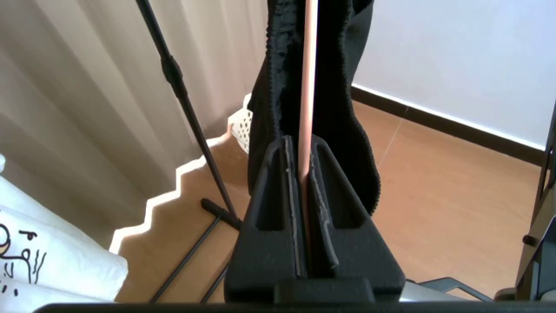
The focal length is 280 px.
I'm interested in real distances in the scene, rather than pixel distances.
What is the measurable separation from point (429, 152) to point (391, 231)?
48.9cm

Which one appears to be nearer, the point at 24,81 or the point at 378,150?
the point at 24,81

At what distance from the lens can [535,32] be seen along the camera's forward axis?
0.954m

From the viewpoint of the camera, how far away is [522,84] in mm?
1085

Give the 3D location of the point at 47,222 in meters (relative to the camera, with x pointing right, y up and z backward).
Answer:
(-0.455, -0.126, -0.551)

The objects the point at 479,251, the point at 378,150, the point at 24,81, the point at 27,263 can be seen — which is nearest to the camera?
the point at 27,263

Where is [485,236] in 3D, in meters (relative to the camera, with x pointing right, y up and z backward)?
(0.834, -0.310, -1.110)

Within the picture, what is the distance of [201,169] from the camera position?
1.421m

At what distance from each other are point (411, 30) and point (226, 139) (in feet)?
3.254

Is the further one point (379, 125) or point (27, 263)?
point (379, 125)

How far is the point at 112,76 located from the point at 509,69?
1.434 m

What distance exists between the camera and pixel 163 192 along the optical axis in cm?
135.6

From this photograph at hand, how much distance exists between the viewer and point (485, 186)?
1242 millimetres

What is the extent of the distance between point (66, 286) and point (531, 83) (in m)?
1.609

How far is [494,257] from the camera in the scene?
1.057m

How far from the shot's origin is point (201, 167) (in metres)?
1.432

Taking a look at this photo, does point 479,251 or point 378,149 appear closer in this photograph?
point 479,251

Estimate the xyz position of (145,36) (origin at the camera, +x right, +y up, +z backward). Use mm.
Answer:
(-436, 409, -929)

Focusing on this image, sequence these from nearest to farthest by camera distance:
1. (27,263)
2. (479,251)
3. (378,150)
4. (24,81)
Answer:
(27,263)
(24,81)
(479,251)
(378,150)

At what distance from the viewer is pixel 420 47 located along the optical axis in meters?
1.158

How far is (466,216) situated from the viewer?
3.829 feet

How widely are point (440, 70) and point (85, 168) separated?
1.430m

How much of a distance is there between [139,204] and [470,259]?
1369 millimetres
